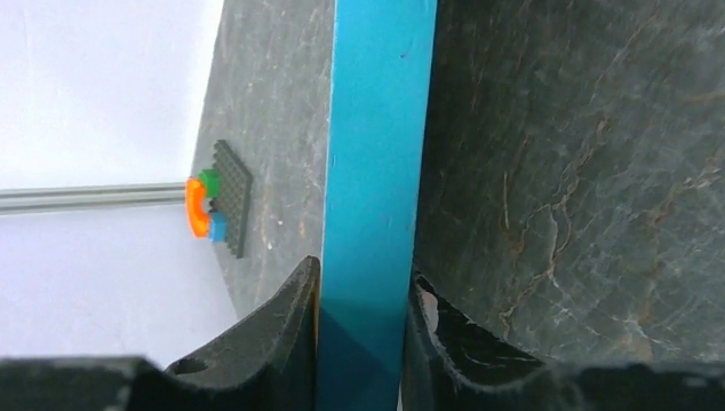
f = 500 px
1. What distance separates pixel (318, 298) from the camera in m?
0.114 m
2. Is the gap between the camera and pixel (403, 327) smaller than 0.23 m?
yes
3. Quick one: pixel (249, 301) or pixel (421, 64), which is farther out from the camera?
pixel (249, 301)
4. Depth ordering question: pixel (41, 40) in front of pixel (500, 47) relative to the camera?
no
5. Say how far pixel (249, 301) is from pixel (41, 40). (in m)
0.450 m
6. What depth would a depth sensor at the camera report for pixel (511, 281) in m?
0.298 m
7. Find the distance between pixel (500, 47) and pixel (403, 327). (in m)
0.229 m
